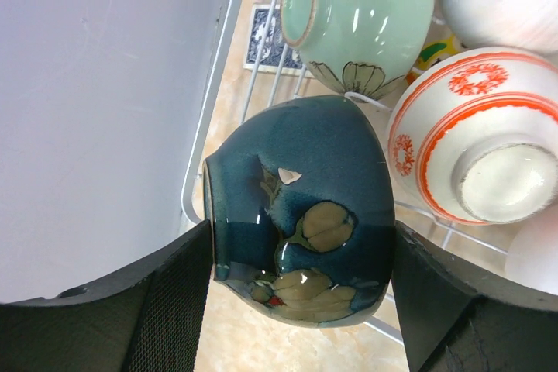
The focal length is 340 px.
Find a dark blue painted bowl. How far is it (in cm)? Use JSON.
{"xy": [297, 190], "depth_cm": 12.3}
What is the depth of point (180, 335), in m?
0.10
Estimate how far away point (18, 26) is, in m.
0.27
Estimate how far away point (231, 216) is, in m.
0.13
